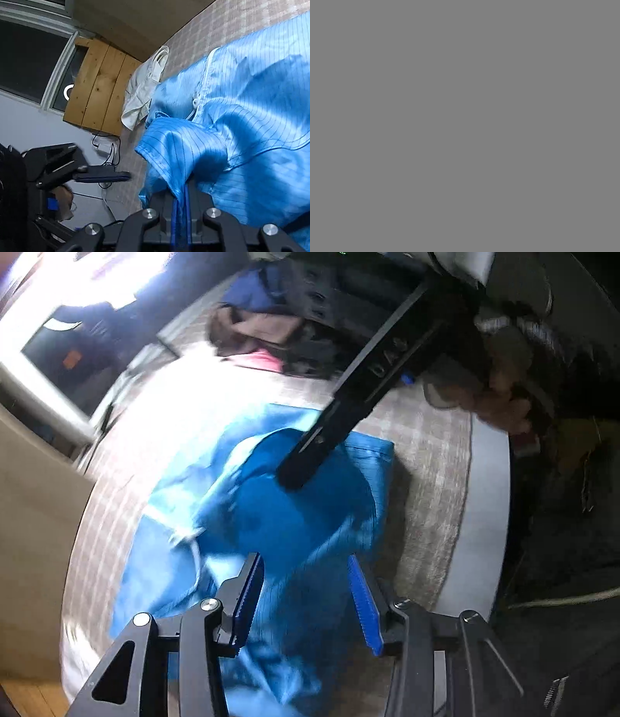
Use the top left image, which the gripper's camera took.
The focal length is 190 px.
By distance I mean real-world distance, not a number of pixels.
range the spot at pixel 38,84 to the spot at pixel 220,222:
0.969 metres
est. distance the spot at pixel 119,234 to the spot at pixel 110,126:
0.734 metres
shallower of the spot at pixel 183,155 and the spot at pixel 130,233:
the spot at pixel 130,233
the spot at pixel 38,84 depth value:
0.776 metres
sensor-to-spot at pixel 110,126 distance:
0.779 metres
the spot at pixel 130,233 ↔ the spot at pixel 203,230 distance:
0.030 metres
measured depth of the spot at pixel 119,234:
0.067 metres
